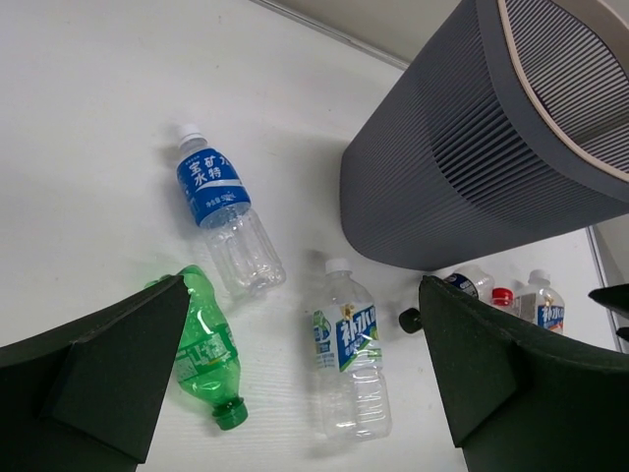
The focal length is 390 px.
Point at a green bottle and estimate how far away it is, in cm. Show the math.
Pixel: (206, 361)
Opposite edges: (186, 267), (220, 428)
Span in the image = √((220 − 186)² + (428 − 267)²) = 165 px
Actual span ≈ 15.6 cm
Depth = focal length × actual span ÷ span in the image = 390 × 15.6 ÷ 165 = 36.9 cm
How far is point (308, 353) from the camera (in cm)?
44.5
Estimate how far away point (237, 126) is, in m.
0.509
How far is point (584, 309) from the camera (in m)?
0.710
